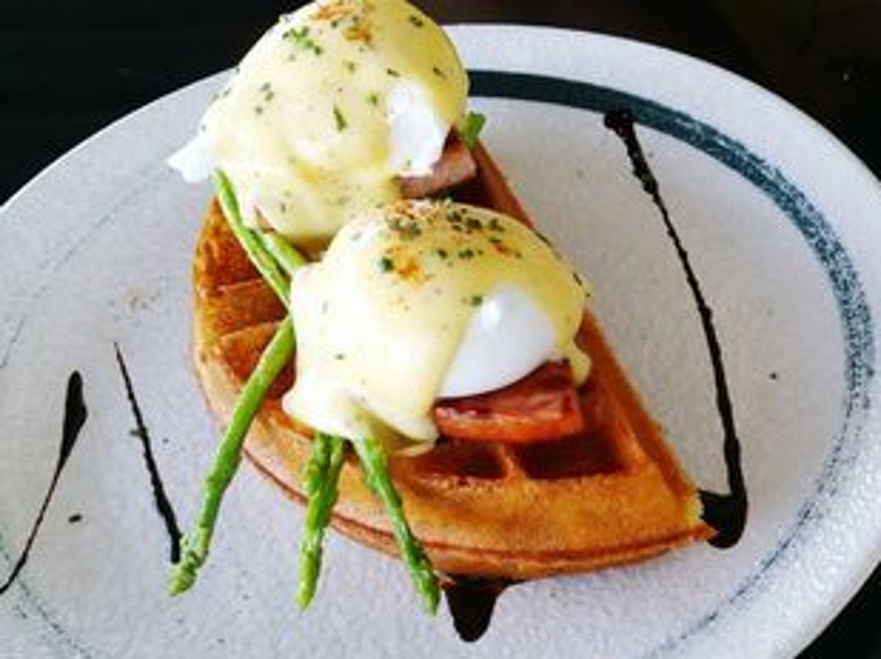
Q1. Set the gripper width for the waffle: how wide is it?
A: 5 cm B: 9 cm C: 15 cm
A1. B: 9 cm

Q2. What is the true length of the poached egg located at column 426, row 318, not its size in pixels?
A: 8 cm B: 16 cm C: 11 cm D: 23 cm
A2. A: 8 cm

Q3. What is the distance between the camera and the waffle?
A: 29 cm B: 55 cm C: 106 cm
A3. B: 55 cm

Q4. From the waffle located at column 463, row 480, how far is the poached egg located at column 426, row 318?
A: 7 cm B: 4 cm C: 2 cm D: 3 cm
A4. B: 4 cm

